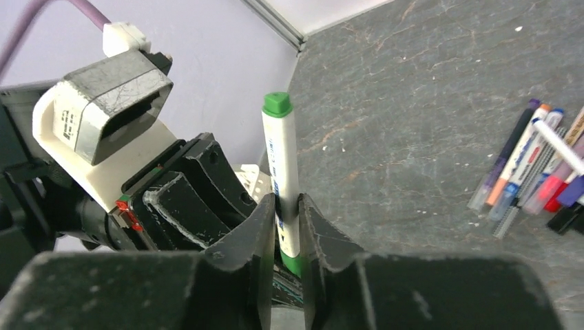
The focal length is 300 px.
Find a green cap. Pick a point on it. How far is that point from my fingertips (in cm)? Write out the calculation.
Where the fingertips would meet: at (287, 199), depth ≈ 15.0 cm
Green cap: at (278, 106), depth ≈ 11.5 cm
Ahead = object depth - fingertip depth = 11.5 - 15.0 = -3.5 cm
Right of the fingertips ≈ -0.3 cm
Down from the fingertips ≈ -4.0 cm
Total distance = sqrt(ahead^2 + right^2 + down^2) = sqrt((-3.5)^2 + (-0.3)^2 + (-4.0)^2) = 5.3 cm
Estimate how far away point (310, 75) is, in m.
0.688
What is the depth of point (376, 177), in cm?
44.9
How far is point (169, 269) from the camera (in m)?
0.034
